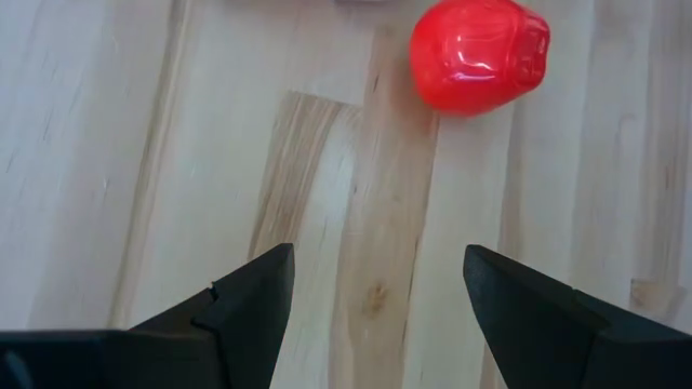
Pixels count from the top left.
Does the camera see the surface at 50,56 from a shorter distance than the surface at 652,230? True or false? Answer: True
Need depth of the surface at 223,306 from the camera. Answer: Looks like 6.6cm.
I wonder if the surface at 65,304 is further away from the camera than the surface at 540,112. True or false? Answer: False
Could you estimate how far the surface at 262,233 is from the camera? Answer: 17.4cm or so.
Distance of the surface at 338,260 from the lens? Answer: Roughly 18.0cm from the viewpoint.
